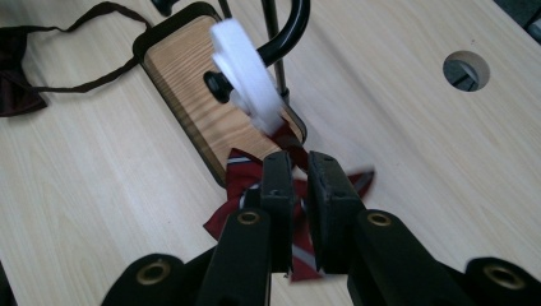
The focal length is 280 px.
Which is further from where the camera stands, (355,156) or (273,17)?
(355,156)

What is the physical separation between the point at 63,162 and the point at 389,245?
34.6 cm

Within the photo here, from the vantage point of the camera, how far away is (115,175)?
0.29m

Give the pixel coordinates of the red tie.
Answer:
(239, 175)

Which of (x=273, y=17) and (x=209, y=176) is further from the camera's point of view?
(x=209, y=176)

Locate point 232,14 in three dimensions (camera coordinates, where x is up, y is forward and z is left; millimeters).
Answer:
(164, 327, 44)

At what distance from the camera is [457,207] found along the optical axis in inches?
10.62

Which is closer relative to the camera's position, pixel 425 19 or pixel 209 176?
pixel 209 176

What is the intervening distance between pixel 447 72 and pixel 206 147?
0.28 meters

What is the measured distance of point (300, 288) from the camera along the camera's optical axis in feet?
0.86

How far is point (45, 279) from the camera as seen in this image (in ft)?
0.90

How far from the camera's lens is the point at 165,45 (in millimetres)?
313

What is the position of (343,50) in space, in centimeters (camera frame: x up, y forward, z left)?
(11.6, 31.3, -8.3)

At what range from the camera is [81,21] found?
0.33m

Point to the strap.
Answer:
(290, 147)

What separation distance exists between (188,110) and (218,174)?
0.253 ft

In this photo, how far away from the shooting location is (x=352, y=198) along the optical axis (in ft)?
0.24

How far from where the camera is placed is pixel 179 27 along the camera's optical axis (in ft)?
1.03

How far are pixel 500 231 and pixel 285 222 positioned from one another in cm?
29.1
